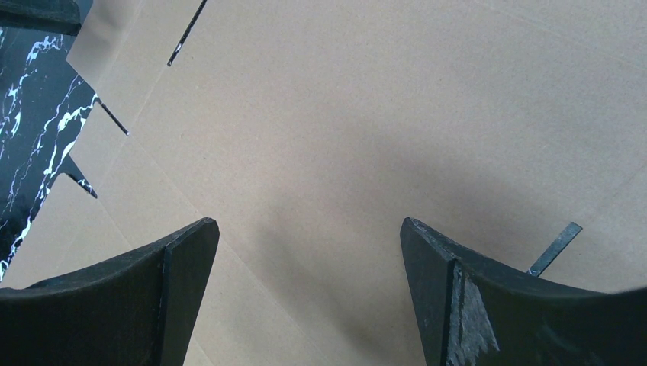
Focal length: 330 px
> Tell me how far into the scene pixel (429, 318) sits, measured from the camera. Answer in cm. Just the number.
11.2
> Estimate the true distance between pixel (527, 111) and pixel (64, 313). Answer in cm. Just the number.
16.4
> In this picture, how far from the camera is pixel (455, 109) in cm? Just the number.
15.0
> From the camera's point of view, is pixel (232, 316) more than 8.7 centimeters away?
yes
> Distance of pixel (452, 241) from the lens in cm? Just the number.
11.1
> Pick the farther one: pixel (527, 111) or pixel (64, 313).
pixel (527, 111)
